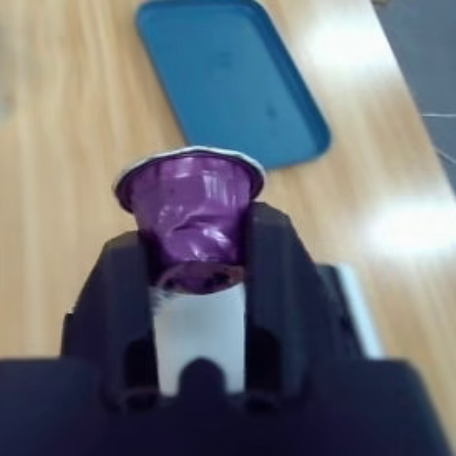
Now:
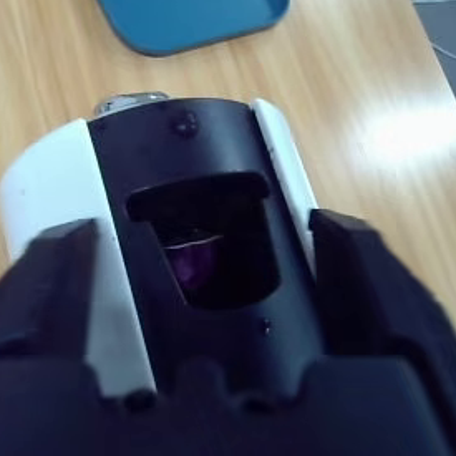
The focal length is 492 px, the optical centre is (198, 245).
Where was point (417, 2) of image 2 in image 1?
[427, 116]
